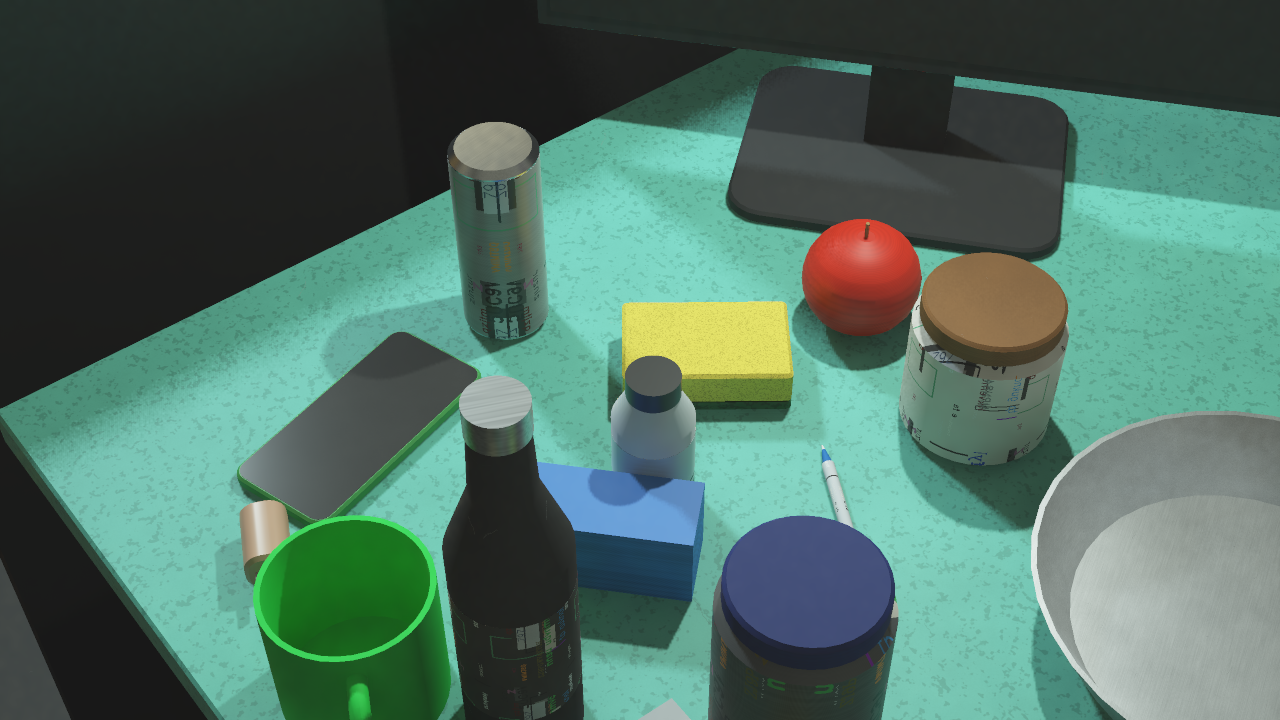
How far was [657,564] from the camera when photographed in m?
0.894

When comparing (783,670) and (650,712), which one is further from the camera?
(650,712)

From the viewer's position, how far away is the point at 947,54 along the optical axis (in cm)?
109.9

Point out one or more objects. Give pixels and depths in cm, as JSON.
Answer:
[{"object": "bottle", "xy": [654, 422], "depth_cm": 89.3}, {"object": "block", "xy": [631, 529], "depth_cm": 88.5}]

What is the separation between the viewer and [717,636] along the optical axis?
740 millimetres

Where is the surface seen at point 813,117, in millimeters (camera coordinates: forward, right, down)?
(1194, 122, -170)

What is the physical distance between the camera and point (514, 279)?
101.3 centimetres

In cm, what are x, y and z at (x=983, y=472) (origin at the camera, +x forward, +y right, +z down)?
(97.5, 19.7, 6.4)

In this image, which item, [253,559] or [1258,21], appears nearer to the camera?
[253,559]

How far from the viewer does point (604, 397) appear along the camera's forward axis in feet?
3.341

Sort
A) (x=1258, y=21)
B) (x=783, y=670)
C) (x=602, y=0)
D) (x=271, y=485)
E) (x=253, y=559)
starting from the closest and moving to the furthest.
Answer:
1. (x=783, y=670)
2. (x=253, y=559)
3. (x=271, y=485)
4. (x=1258, y=21)
5. (x=602, y=0)

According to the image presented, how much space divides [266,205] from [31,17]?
9.71 inches

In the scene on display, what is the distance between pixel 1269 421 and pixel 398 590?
0.485m

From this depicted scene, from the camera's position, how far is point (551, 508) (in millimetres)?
745

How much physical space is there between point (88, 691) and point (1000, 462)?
0.825 metres

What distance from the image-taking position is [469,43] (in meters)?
1.273

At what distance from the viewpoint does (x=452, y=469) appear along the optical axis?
979 mm

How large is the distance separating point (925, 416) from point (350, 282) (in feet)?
1.241
